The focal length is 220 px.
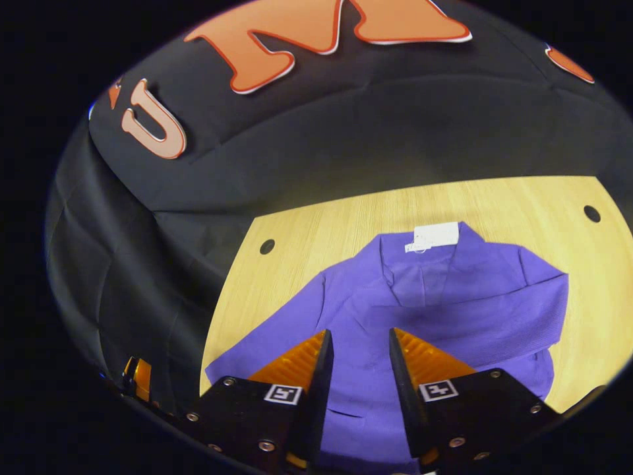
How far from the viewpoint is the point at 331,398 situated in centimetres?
24.7

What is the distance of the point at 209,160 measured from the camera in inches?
16.73

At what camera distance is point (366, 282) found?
0.359m

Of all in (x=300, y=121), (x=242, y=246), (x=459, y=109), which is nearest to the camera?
(x=459, y=109)

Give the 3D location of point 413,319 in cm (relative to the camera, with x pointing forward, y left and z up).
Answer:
(28.3, -14.6, -14.6)

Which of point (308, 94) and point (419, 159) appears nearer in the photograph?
point (308, 94)

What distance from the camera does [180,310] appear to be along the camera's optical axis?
0.826 metres

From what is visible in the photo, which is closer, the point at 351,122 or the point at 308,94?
the point at 308,94

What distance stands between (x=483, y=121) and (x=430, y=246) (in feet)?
0.938

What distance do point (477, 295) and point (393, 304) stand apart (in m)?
0.141

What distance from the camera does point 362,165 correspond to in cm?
41.1

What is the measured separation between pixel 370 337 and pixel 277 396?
278 mm

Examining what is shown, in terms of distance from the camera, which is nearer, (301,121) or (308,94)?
(308,94)

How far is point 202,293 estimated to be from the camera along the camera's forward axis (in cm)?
77.5

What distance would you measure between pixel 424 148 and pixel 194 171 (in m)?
0.538

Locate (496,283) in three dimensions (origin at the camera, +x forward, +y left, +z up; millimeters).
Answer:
(245, -287, -84)

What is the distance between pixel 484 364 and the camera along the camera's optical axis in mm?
176

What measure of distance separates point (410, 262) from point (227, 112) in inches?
18.11

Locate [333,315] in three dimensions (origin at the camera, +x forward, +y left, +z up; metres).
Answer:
(0.352, -0.026, -0.155)

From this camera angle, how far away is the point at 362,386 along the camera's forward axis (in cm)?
24.3

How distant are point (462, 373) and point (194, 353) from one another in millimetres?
1336

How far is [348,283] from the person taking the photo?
37.7 centimetres

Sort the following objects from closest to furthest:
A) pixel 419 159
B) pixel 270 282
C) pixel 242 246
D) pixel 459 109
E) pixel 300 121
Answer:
pixel 459 109, pixel 300 121, pixel 419 159, pixel 270 282, pixel 242 246
